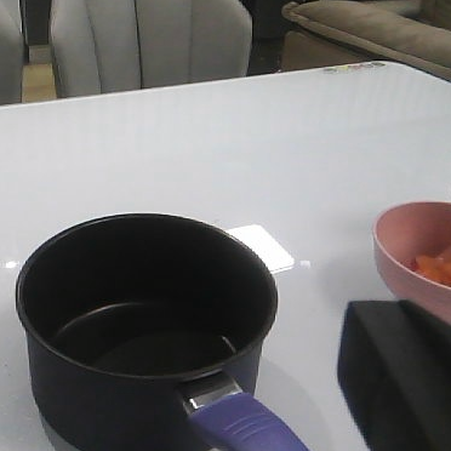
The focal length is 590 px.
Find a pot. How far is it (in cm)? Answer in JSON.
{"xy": [147, 310], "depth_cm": 47.9}
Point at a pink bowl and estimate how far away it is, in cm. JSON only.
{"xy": [411, 229], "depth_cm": 52.1}
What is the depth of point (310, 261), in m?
0.550
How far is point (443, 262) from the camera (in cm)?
51.8
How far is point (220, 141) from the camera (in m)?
0.773
